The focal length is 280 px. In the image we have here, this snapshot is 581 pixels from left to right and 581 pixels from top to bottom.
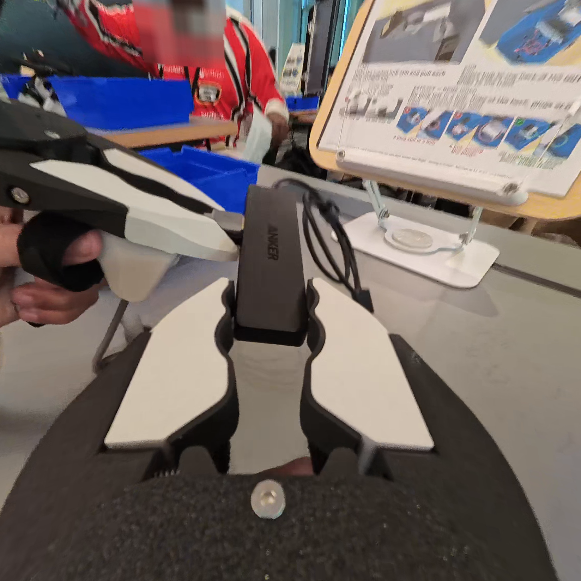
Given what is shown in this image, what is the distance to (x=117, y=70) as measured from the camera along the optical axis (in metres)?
2.926

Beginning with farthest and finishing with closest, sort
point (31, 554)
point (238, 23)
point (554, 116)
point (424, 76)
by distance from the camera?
point (238, 23) > point (424, 76) > point (554, 116) > point (31, 554)

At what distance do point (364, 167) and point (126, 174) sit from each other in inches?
11.76

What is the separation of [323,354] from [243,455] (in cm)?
15.3

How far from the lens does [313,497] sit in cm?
4.8

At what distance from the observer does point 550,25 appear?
300 mm

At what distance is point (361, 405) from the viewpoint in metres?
0.070

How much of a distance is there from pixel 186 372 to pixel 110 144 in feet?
0.544

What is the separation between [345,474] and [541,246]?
2.016ft

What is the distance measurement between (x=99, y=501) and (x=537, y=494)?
0.261 metres

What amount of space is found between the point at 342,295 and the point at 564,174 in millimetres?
310

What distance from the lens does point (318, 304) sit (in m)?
0.107

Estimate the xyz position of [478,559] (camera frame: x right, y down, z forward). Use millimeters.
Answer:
(28, 41, 43)

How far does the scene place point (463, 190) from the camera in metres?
0.319

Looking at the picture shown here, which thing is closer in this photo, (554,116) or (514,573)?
(514,573)

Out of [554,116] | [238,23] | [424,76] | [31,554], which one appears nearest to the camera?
[31,554]

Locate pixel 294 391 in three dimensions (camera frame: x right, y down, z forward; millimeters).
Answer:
(2, 87, 240)

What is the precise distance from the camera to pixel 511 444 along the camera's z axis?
21.7 centimetres

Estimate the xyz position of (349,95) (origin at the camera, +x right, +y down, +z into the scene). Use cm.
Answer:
(7.7, -26.2, 40.4)

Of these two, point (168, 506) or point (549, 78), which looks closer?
point (168, 506)

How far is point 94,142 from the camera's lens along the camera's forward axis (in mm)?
159

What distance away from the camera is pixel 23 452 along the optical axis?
7.14 inches

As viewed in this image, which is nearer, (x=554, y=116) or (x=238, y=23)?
(x=554, y=116)
